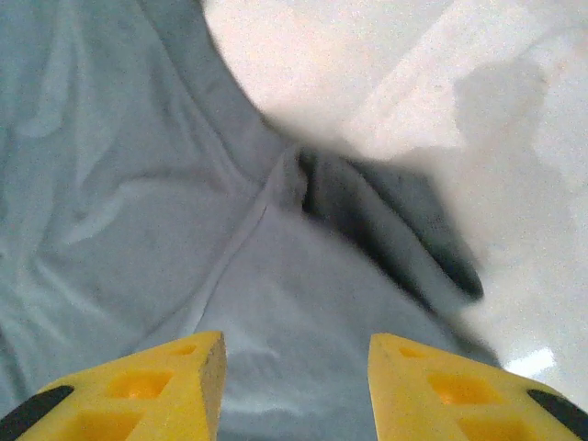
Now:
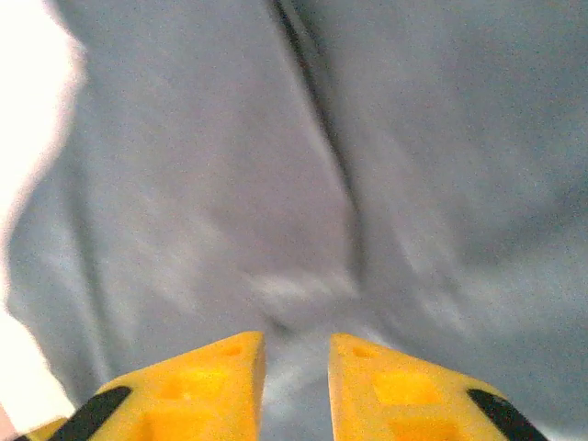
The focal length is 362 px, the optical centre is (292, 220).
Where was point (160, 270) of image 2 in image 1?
out of view
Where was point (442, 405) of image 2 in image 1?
on the gripper
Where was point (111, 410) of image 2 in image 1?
on the gripper
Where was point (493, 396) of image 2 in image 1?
on the gripper
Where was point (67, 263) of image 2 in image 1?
out of view
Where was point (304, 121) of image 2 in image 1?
hidden
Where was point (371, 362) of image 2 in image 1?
on the gripper
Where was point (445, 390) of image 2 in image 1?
on the gripper
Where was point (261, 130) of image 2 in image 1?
hidden
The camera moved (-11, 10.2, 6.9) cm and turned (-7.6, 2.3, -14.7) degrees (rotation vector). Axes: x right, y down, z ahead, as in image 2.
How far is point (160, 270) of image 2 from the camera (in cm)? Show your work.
In image 1: out of view, so can't triangulate
Depth by eye ≈ 29.1 cm
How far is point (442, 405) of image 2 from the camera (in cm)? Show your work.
In image 1: it moves with the camera, so can't triangulate
Depth by eye ≈ 6.0 cm
